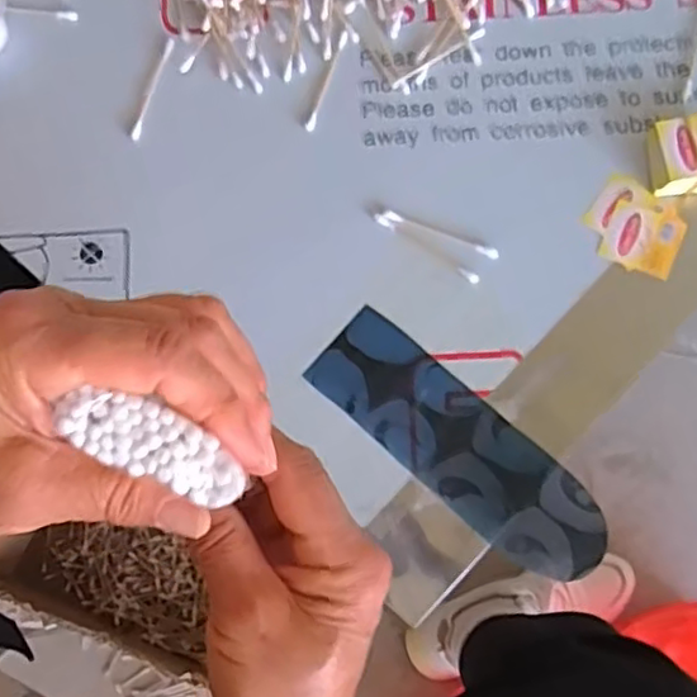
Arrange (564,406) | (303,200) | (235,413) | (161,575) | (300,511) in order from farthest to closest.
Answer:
(161,575) > (303,200) > (564,406) > (300,511) > (235,413)

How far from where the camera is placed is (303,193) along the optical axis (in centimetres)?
49.3

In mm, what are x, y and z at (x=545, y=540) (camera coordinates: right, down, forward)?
(109, 109, 423)

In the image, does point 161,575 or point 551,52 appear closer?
point 551,52

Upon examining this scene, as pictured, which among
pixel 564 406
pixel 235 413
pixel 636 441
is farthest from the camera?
pixel 636 441

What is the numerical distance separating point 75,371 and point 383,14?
0.398 metres

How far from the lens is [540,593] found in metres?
0.759

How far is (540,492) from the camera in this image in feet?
1.414

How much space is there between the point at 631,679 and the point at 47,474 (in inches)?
13.39

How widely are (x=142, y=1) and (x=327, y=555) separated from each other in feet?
1.364

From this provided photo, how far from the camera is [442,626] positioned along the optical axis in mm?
754

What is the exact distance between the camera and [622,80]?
51.8cm

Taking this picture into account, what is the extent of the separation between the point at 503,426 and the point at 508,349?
1.84 inches

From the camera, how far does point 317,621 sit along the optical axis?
24.0 cm

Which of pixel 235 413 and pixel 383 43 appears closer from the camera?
pixel 235 413

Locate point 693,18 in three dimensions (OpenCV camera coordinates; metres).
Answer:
(0.215, -0.203, 0.533)

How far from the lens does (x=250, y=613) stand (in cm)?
23.9

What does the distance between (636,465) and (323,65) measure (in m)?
0.611

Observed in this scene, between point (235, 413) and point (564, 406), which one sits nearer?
point (235, 413)

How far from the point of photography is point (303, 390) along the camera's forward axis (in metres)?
0.448

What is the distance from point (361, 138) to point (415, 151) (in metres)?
0.034

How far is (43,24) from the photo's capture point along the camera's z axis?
519 millimetres

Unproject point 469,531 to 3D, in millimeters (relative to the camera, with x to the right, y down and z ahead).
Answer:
(67, 105, 425)
